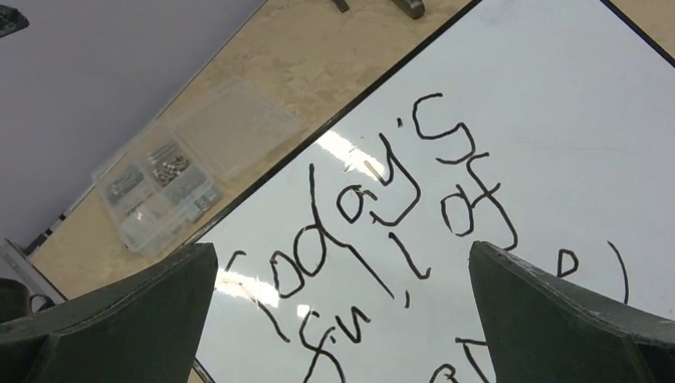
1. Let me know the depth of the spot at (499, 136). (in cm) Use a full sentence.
The camera sees the spot at (499, 136) at a depth of 32.0 cm.
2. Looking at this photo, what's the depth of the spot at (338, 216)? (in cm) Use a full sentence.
From where the picture was taken, the spot at (338, 216) is about 30.9 cm away.
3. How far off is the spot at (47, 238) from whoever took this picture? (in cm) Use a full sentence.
The depth of the spot at (47, 238) is 67.8 cm.
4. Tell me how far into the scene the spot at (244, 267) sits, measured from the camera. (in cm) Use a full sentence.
The distance from the camera to the spot at (244, 267) is 30.3 cm.
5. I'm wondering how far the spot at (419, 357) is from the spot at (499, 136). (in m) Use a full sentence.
A string stretched from the spot at (499, 136) to the spot at (419, 357) would measure 0.167 m.
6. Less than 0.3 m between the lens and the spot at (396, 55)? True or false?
false
